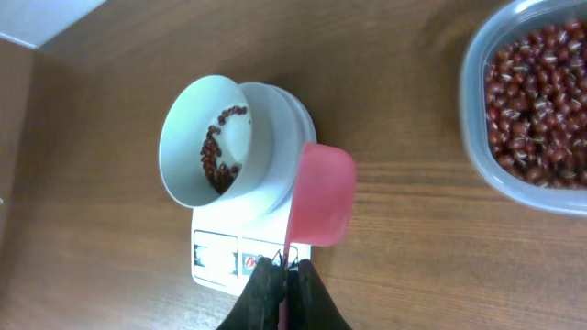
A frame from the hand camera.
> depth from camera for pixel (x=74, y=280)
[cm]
52.2 cm
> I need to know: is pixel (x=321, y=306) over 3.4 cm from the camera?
Yes
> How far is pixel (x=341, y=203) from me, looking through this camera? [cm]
12.2 cm
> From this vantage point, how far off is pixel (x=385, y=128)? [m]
0.265 m
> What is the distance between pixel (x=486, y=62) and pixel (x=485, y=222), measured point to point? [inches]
4.5 in
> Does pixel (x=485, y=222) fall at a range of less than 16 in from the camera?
Yes
